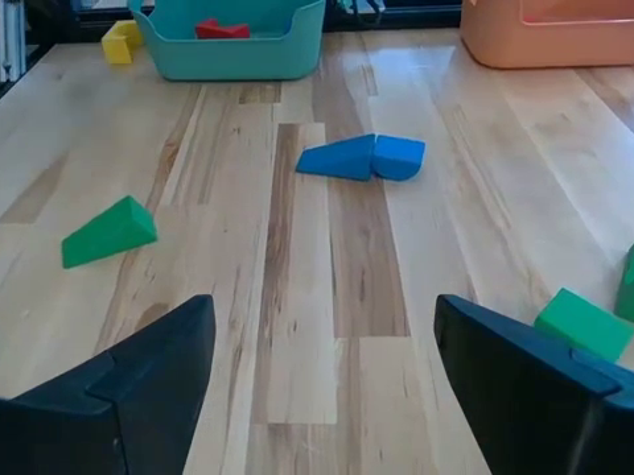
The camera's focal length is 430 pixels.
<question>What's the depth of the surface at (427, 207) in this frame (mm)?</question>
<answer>321 millimeters</answer>
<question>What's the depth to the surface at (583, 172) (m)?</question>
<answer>0.350 meters</answer>
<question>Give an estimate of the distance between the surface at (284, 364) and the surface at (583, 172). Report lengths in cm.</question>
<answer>28.2 centimeters</answer>
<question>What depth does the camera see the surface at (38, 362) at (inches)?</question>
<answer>9.2 inches</answer>
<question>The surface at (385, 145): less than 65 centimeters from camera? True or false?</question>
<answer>True</answer>
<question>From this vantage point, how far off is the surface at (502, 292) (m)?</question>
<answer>0.268 meters</answer>
